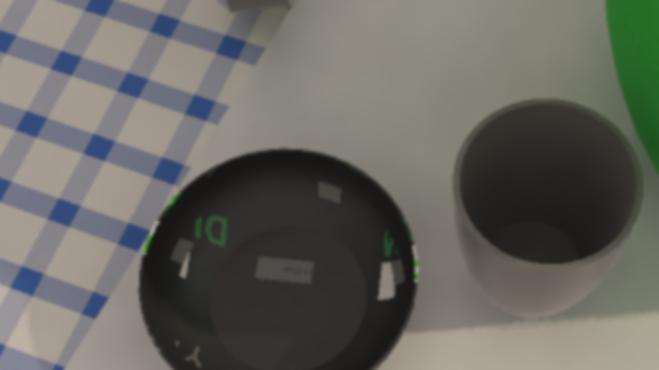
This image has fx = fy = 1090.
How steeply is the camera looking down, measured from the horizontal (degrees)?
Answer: about 64°
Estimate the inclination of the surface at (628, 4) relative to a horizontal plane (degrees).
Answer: about 85°
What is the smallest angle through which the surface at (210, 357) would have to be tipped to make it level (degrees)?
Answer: about 37°
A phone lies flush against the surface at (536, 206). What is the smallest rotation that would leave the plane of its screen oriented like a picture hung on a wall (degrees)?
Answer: about 15°
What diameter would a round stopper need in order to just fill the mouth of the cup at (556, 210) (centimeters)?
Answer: about 6.1 centimetres
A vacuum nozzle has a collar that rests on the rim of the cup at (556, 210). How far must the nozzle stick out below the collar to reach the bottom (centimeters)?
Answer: about 7.9 centimetres
